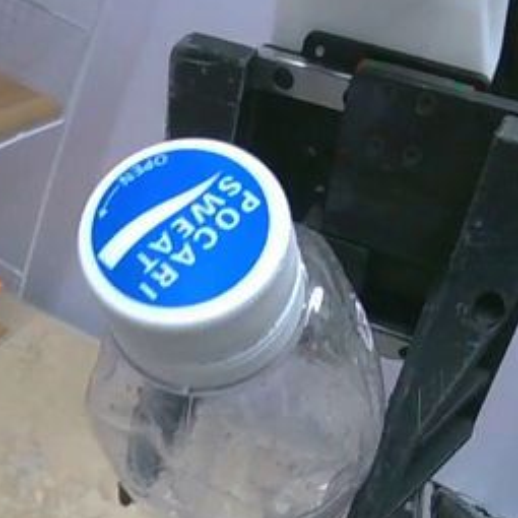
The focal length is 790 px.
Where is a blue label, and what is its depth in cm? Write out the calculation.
Position in the image: (179, 224)
Edges: (92, 247), (266, 208)
Size in the image = √((266 - 92)² + (247 - 208)²) = 178 px
Actual size ≈ 2.4 cm
Depth = focal length × actual size / size in the image = 790 × 2.4 / 178 = 10.7 cm
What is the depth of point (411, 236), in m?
0.222
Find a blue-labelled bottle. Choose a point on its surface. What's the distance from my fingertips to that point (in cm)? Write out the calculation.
Where the fingertips would meet: at (196, 505), depth ≈ 14.8 cm
Blue-labelled bottle: at (234, 389), depth ≈ 12.3 cm
Forward = object depth - fingertip depth = 12.3 - 14.8 = -2.5 cm
Right of the fingertips ≈ 0.7 cm
Down from the fingertips ≈ -2.2 cm
Straight-line distance = √(forward² + right² + down²) = √((-2.5)² + 0.7² + (-2.2)²) = 3.4 cm
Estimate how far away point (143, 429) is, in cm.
13.6
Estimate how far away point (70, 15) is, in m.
0.777
